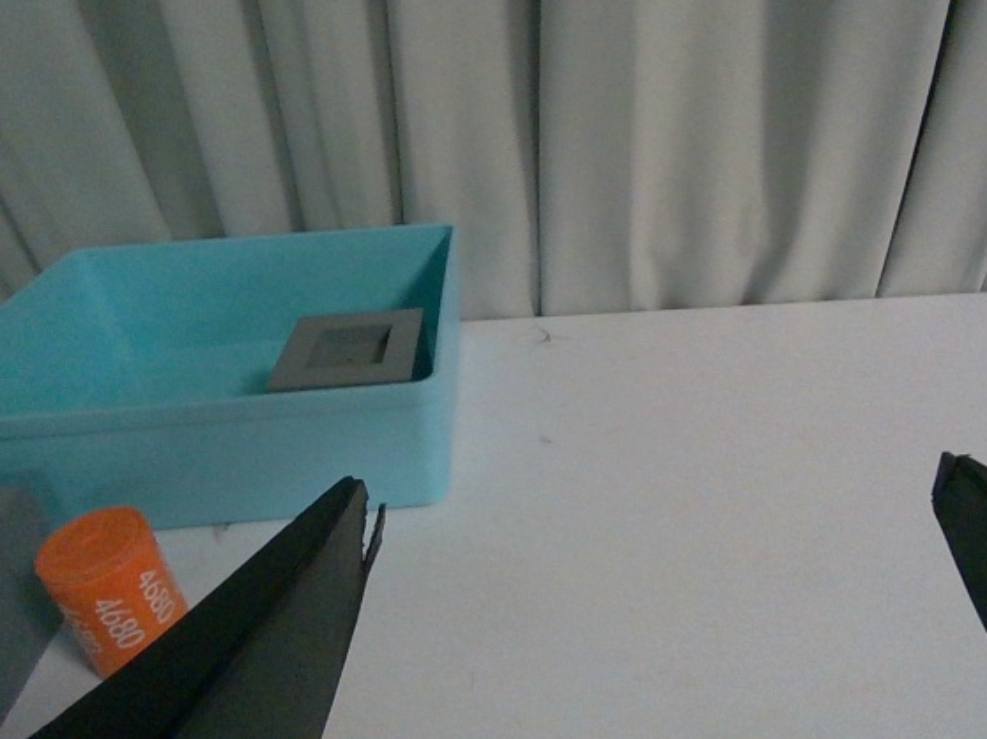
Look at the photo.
After rotating the image 360 degrees, is the square-hole cube located at <351, 349> on the left or right of the cylinder located at <112, 610>?
Right.
Which way does the cylinder located at <112, 610> slide in the picture if it's pulled away from the square-hole cube located at <351, 349>, left or right?
Left.
If the items were listed from top to bottom as they appear in the image, would the cylinder located at <112, 610> come before the square-hole cube located at <351, 349>?
No.
